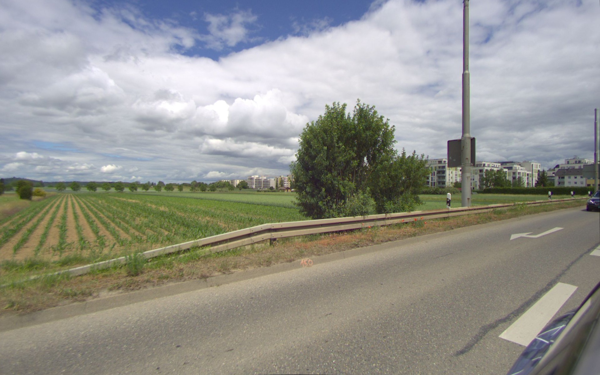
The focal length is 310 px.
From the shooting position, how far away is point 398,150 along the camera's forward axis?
8.85 metres

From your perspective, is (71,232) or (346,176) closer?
(346,176)

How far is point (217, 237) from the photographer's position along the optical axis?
13.3 metres

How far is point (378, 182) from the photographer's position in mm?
10517

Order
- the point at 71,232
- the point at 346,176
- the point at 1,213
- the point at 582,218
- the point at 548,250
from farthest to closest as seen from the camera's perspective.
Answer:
the point at 1,213, the point at 71,232, the point at 582,218, the point at 346,176, the point at 548,250

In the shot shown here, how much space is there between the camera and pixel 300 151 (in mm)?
8215

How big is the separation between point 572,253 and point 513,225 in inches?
205

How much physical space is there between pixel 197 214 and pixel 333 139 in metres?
23.3

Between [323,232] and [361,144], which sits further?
[361,144]

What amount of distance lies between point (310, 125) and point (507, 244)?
5899 millimetres

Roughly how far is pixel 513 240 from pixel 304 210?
5787 millimetres

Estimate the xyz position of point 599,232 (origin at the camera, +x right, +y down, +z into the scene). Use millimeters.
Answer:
(9984, 1530, 10210)

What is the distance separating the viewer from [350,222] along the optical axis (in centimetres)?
804

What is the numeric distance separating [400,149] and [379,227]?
229 cm

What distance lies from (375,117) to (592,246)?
6352 millimetres

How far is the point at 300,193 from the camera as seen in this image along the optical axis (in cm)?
850

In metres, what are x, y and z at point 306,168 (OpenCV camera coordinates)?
(0.30, -0.43, 8.82)

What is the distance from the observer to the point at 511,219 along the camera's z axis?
43.4ft

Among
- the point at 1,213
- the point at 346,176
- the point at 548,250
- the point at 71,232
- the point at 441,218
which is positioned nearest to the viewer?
the point at 548,250

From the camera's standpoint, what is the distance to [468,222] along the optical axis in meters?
10.8

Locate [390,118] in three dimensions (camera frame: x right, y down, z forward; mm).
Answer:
(2615, -1747, 8628)

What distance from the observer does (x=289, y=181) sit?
851 centimetres

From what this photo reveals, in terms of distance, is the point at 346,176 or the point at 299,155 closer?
the point at 299,155
